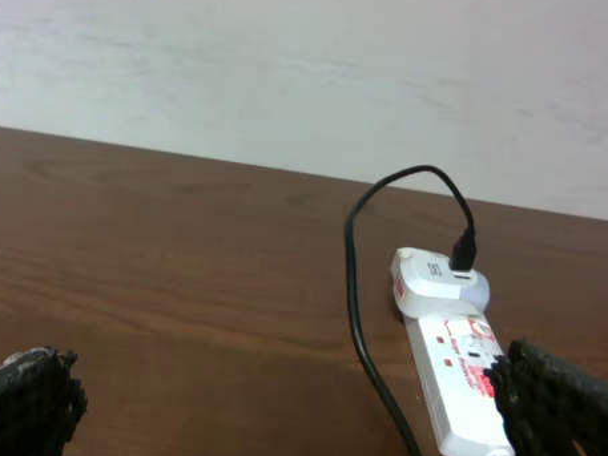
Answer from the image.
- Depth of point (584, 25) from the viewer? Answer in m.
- Depth: 0.542 m.
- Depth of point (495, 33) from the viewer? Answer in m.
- Depth: 0.542 m.
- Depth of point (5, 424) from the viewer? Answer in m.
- Depth: 0.069 m.
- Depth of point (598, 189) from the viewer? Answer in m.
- Depth: 0.651 m.
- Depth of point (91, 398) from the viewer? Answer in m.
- Depth: 0.265 m.
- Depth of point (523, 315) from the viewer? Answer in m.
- Depth: 0.423 m.
